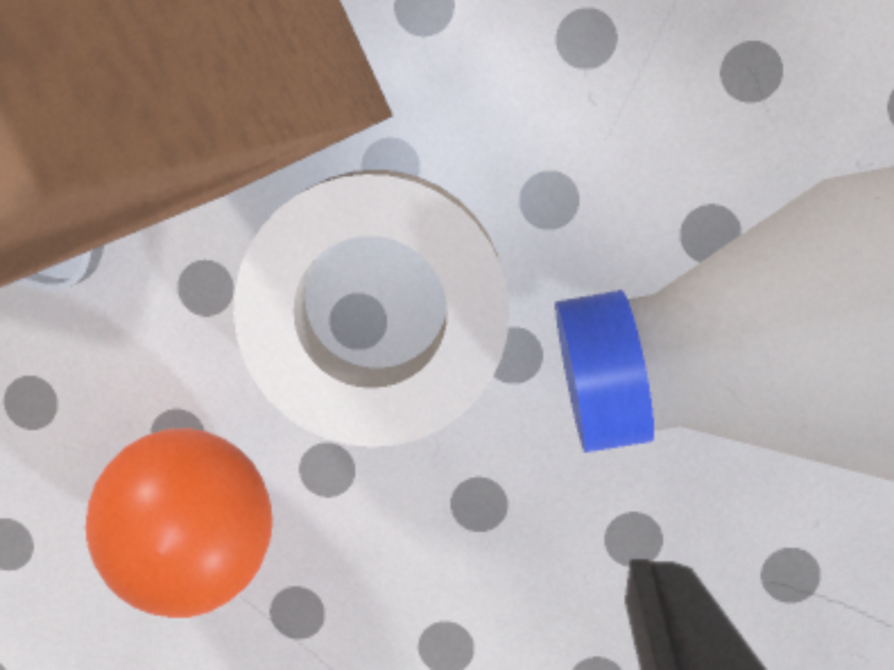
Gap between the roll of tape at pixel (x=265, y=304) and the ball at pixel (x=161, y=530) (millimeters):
13
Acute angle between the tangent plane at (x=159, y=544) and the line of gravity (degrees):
83
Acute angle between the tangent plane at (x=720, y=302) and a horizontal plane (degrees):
50
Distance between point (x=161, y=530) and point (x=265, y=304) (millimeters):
50
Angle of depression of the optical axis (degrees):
79
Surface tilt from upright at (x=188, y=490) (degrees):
47
